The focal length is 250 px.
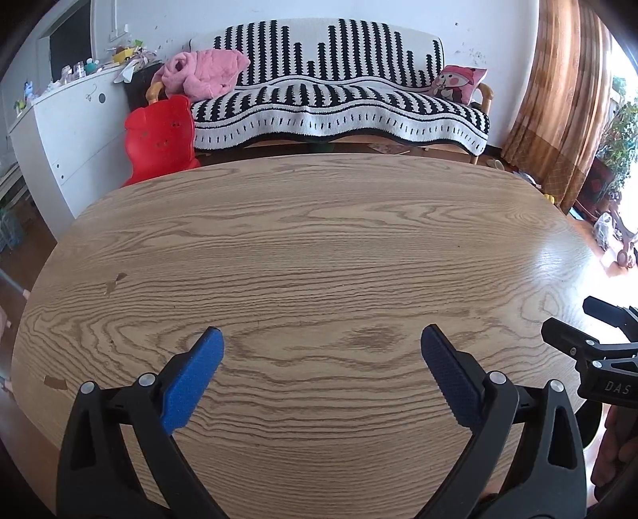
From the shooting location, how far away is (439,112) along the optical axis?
2.780 feet

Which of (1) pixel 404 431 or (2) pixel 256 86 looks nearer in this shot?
(1) pixel 404 431

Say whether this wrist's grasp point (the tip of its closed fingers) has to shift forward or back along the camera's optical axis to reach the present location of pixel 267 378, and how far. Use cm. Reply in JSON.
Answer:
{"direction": "forward", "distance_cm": 5.0}

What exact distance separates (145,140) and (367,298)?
1082mm

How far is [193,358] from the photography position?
0.265 ft

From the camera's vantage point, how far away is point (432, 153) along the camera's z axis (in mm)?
1007

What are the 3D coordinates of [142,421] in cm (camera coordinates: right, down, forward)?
(-4.9, 4.6, 4.3)

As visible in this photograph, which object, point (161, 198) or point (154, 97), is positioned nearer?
point (161, 198)

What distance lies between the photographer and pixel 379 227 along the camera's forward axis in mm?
308

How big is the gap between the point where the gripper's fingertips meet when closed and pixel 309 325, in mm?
90

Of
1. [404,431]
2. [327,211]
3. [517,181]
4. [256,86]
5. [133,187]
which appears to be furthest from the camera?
[256,86]

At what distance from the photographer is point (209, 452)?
13.2 centimetres

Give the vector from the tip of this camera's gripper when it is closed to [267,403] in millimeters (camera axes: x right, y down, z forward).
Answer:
(-41, 79, 35)

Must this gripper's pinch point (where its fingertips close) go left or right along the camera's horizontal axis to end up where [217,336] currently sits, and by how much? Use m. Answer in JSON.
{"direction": "left", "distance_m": 0.048}

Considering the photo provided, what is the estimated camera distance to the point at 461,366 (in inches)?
2.81

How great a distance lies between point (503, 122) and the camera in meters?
1.463

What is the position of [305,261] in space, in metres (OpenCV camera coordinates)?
(-0.015, 0.003, 0.268)

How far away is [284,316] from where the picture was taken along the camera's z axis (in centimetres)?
22.1

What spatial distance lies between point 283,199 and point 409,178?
0.228m

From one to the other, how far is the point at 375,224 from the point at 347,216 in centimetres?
3.8

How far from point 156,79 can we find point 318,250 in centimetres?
132.4

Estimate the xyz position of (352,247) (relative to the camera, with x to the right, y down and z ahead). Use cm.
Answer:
(3.9, -1.3, 28.3)

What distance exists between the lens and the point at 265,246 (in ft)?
0.932

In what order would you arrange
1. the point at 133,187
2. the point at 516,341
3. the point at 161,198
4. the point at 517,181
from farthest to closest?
1. the point at 517,181
2. the point at 133,187
3. the point at 161,198
4. the point at 516,341

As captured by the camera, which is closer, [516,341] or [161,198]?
[516,341]

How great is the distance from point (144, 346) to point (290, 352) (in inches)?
5.93

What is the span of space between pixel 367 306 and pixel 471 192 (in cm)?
33.2
